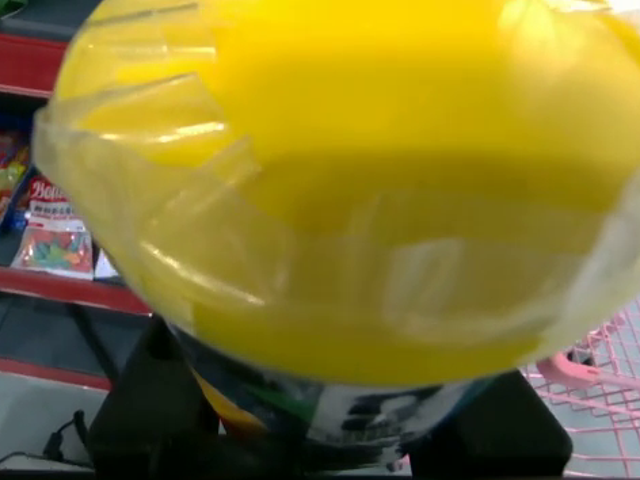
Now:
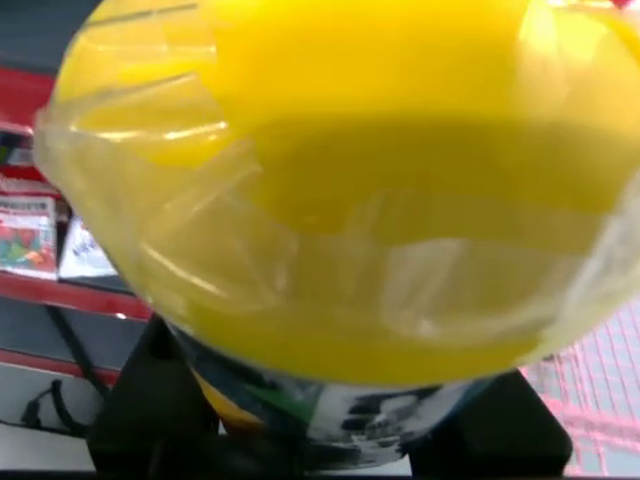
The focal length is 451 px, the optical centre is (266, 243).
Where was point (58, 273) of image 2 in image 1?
[94, 273]
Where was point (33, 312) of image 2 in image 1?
[64, 327]
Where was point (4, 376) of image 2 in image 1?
[35, 392]
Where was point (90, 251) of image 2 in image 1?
hidden
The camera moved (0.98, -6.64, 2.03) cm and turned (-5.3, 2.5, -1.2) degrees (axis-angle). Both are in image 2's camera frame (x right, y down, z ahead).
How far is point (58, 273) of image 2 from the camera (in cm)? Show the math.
Match in image 1: (94, 273)
Lens distortion: small
Corrected for the turn = (94, 273) rotated by (5.3, -2.5, 1.2) degrees = (71, 228)
Shift in y = 228 − 273 = -45 px
Pixels from centre = 228 − 243 = -15 px
Depth = (focal length × move down − pixels from centre × move ahead) ÷ shift = (451 × (-6.64) − (-15) × 2.03) ÷ (-45) = (-2994.64 − (-30.45)) ÷ (-45) = -2964.19 ÷ (-45) = 65.9 cm
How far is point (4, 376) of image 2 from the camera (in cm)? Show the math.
Match in image 1: (35, 392)
Lens distortion: small
Corrected for the turn = (35, 392) rotated by (5.3, -2.5, 1.2) degrees = (13, 345)
Shift in y = 345 − 376 = -31 px
Pixels from centre = 345 − 243 = 102 px
Depth = (focal length × move down − pixels from centre × move ahead) ÷ shift = (451 × (-6.64) − 102 × 2.03) ÷ (-31) = (-2994.64 − 207.06) ÷ (-31) = -3201.7 ÷ (-31) = 103.3 cm
